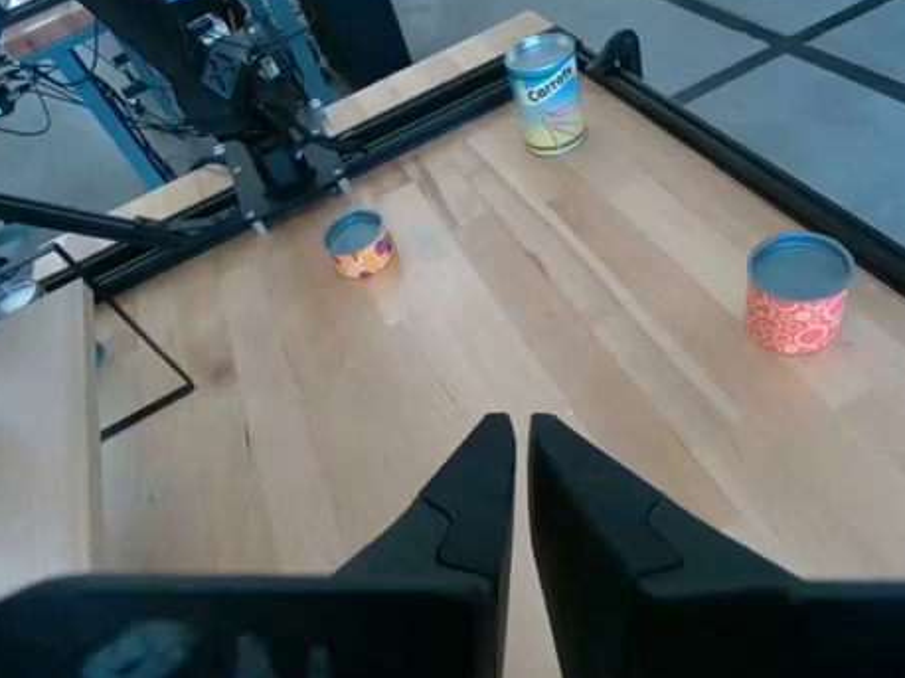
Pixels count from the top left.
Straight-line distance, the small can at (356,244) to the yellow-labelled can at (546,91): 234 millimetres.
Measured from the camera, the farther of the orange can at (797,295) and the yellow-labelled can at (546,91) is the yellow-labelled can.
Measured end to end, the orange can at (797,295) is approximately 83 millimetres.
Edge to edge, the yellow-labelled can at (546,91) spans 64 millimetres.
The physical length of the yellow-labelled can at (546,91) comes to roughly 116 millimetres.
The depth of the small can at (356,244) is 608 millimetres.
